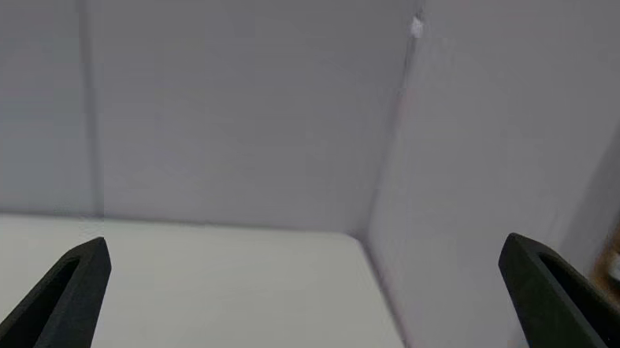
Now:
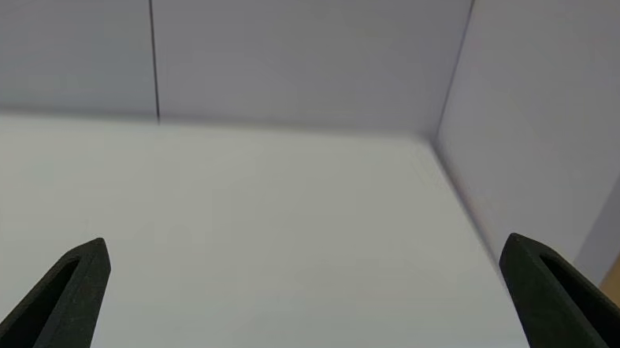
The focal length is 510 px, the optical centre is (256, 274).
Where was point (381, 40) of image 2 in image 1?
[312, 151]
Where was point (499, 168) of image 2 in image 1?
[421, 284]
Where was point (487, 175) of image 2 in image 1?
[411, 288]
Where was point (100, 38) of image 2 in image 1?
[39, 147]
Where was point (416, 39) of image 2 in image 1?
[344, 151]
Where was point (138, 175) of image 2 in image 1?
hidden
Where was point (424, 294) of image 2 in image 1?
out of view
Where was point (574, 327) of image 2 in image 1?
on the gripper
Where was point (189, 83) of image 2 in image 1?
[129, 188]
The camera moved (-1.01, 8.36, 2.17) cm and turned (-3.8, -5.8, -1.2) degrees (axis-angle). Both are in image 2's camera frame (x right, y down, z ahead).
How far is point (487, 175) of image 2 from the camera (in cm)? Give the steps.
Match in image 1: (411, 288)
Lens distortion: small
Without the rotation = (411, 288) rotated by (3.8, 5.8, 1.2) degrees = (469, 258)
Disparity in y = 258 - 175 = 83 px
Pixels from centre = 258 - 274 = -16 px
Depth = (focal length * move down - pixels from centre * move ahead) / disparity = (510 * 8.36 - (-16) * 2.17) / 83 = (4263.6 - (-34.72)) / 83 = 4298.32 / 83 = 51.8 cm
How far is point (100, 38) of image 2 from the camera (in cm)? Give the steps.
Match in image 1: (39, 147)
Lens distortion: small
Without the rotation = (39, 147) rotated by (3.8, 5.8, 1.2) degrees = (97, 112)
Disparity in y = 112 - 38 = 74 px
Pixels from centre = 112 - 274 = -162 px
Depth = (focal length * move down - pixels from centre * move ahead) / disparity = (510 * 8.36 - (-162) * 2.17) / 74 = (4263.6 - (-351.54)) / 74 = 4615.14 / 74 = 62.4 cm
